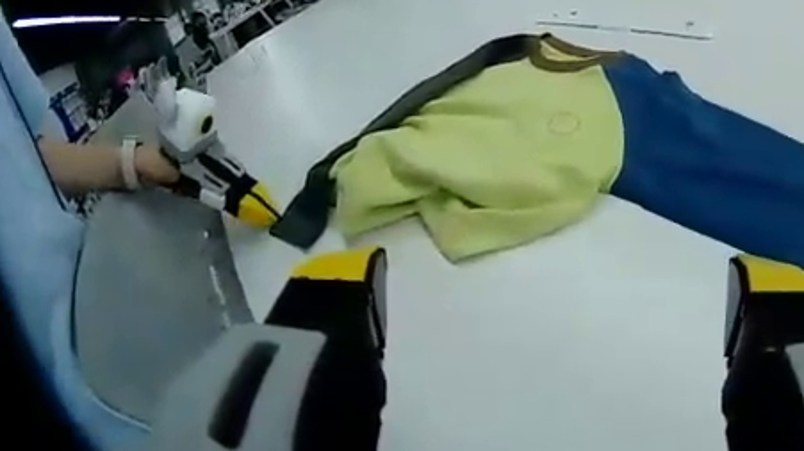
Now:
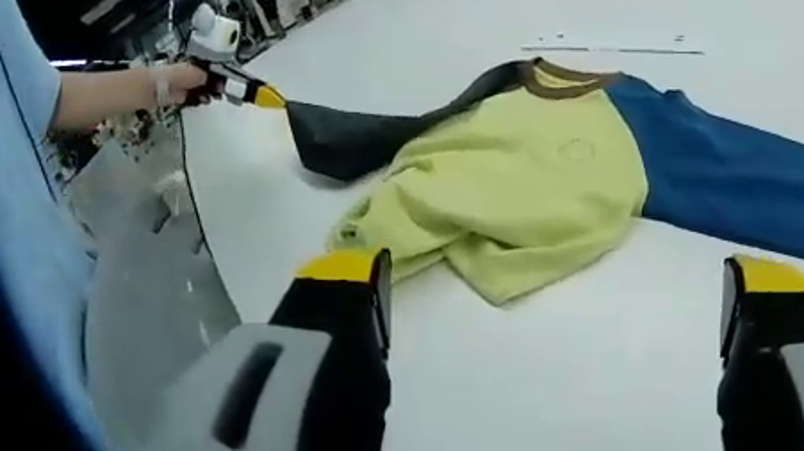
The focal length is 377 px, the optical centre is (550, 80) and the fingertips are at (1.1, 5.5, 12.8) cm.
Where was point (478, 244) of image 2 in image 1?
[447, 201]
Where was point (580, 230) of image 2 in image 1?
[546, 199]
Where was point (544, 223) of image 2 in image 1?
[515, 189]
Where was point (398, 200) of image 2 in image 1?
[380, 152]
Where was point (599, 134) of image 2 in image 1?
[588, 109]
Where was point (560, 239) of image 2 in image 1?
[524, 205]
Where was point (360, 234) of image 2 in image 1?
[341, 182]
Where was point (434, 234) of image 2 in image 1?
[406, 187]
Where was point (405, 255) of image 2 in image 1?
[375, 204]
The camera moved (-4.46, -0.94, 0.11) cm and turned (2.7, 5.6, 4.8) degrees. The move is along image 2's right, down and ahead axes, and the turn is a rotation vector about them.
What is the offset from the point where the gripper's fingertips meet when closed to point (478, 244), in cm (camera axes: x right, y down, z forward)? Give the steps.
Same point in image 1: (447, 201)
Lens distortion: small
With the camera's turn undone = (447, 201) rotated by (-2.7, -5.6, -4.8) degrees = (416, 235)
Shift in x = 416 - 478 = -62 px
Pixels from centre = 416 - 550 = -134 px
Depth = (focal length * move right - pixels from centre * move ahead) / shift = (377 * (-4.46) - (-134) * 0.11) / (-62) = (-1681.42 - (-14.74)) / (-62) = -1666.68 / (-62) = 26.9 cm
Right of the camera: about -5.6 cm
Down from the camera: about 12.7 cm
From the fingertips = (right, down, depth) - fingertips = (-5.6, 12.7, 26.9) - (1.1, 5.5, 12.8) = (-6.7, 7.2, 14.1) cm
Between the fingers? no
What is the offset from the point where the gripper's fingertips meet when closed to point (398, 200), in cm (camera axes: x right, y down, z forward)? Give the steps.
Same point in image 1: (380, 152)
Lens distortion: significant, but it mostly cancels in the depth
With the camera's turn undone = (380, 152) rotated by (-2.7, -5.6, -4.8) degrees = (339, 191)
Shift in x = 339 - 398 = -59 px
Pixels from centre = 339 - 550 = -211 px
Depth = (focal length * move right - pixels from centre * move ahead) / shift = (377 * (-4.46) - (-211) * 0.11) / (-59) = (-1681.42 - (-23.21)) / (-59) = -1658.21 / (-59) = 28.1 cm
Right of the camera: about -12.5 cm
Down from the camera: about 9.8 cm
From the fingertips = (right, down, depth) - fingertips = (-12.5, 9.8, 28.1) - (1.1, 5.5, 12.8) = (-13.6, 4.3, 15.3) cm
Between the fingers? no
